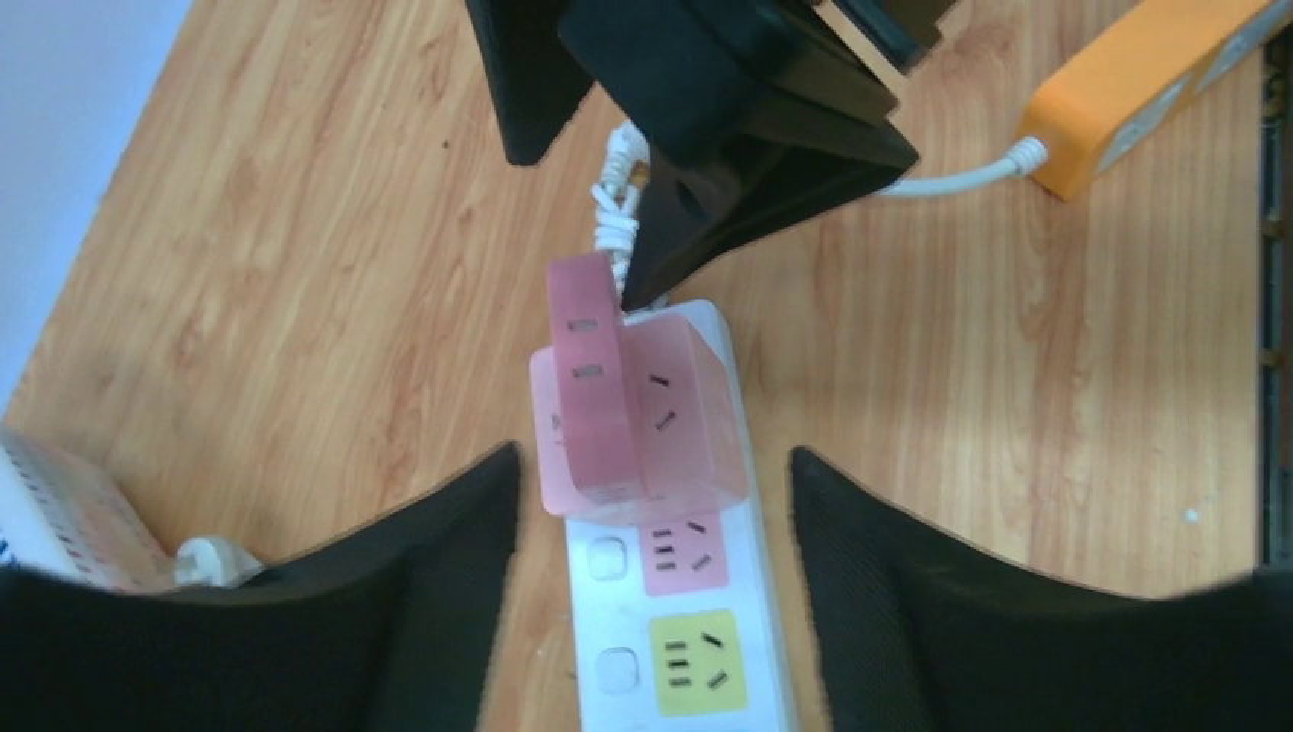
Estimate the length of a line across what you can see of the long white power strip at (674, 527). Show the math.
Physical size ≈ 8.0 cm
Endpoints: (567, 545), (759, 513)
Size in pixels = √((759 − 567)² + (545 − 513)²) = 195 px
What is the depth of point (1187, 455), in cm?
23.9
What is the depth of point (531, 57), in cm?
15.6
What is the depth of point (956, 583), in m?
0.073
